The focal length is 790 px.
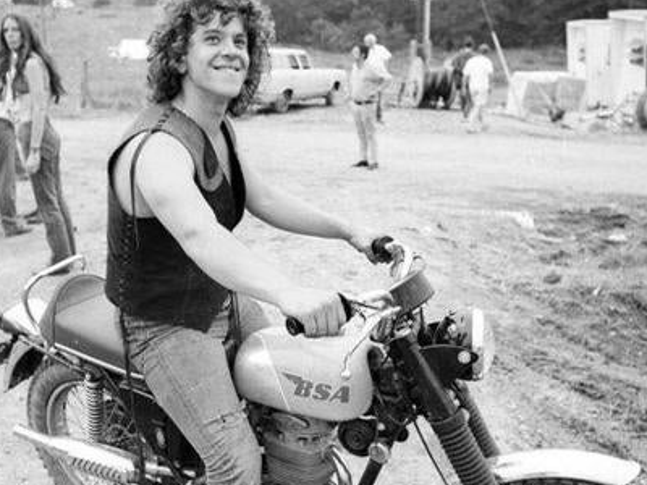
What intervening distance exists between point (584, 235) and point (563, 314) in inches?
110

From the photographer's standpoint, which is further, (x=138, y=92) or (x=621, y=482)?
(x=138, y=92)

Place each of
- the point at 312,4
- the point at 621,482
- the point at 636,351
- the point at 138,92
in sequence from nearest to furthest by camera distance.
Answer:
1. the point at 621,482
2. the point at 636,351
3. the point at 138,92
4. the point at 312,4

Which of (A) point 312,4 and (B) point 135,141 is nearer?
(B) point 135,141

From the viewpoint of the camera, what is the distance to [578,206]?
985cm

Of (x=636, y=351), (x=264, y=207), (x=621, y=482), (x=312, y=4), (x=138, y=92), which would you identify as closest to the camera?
(x=621, y=482)

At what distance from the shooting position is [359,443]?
2.40m

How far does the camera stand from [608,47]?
81.0 feet

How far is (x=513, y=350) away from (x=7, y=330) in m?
3.32

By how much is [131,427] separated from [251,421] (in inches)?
27.0

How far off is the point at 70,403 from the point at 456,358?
1.91 metres

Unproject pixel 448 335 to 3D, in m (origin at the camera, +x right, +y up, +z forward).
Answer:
(0.35, -0.26, 2.25)

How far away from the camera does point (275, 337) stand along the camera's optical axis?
247 cm

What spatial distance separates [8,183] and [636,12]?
68.0 ft

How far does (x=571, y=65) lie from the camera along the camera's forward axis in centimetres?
2740

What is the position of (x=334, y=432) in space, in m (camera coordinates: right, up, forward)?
(0.03, -0.61, 2.53)

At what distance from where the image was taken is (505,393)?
4.63 m

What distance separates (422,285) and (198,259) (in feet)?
2.06

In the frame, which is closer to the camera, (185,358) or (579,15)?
(185,358)

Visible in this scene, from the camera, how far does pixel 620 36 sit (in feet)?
79.1

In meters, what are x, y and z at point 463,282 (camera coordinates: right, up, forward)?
(1.14, -0.32, 6.53)

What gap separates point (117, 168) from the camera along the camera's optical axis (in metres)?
2.33

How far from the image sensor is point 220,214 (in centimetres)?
251
